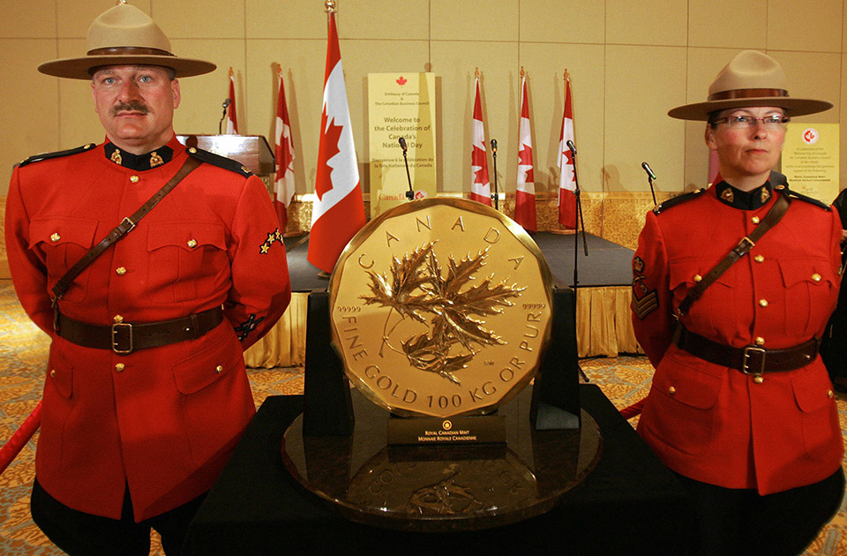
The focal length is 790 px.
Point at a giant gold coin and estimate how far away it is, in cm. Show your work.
Position in the image: (441, 308)
Opposite edges: (333, 340), (550, 276)
Size in pixels = √((550 - 333)² + (340 - 276)²) = 226 px
Real size ≈ 47.3 cm
Distance from the camera = focal length × real size / size in pixels = 790 × 47.3 / 226 = 165.3 cm
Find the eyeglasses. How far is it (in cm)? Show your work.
Position in the image: (752, 122)
Opposite edges: (711, 122), (790, 120)
Size in pixels = √((790 - 711)² + (122 - 120)²) = 79 px
Real size ≈ 19.3 cm
Distance from the camera = focal length × real size / size in pixels = 790 × 19.3 / 79 = 193.0 cm
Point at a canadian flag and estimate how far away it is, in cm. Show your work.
Position in the image: (334, 169)
Opposite edges: (331, 270), (334, 14)
Size in pixels = √((334 - 331)² + (270 - 14)²) = 256 px
Real size ≈ 129.9 cm
Distance from the camera = focal length × real size / size in pixels = 790 × 129.9 / 256 = 400.9 cm
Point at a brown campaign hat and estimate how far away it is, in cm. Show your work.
Position in the image: (749, 89)
Opposite edges: (668, 112), (830, 103)
Size in pixels = √((830 - 668)² + (112 - 103)²) = 162 px
Real size ≈ 39.9 cm
Distance from the camera = focal length × real size / size in pixels = 790 × 39.9 / 162 = 194.6 cm
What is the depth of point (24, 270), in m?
2.013
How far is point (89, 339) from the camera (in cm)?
191.0
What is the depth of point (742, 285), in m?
1.949
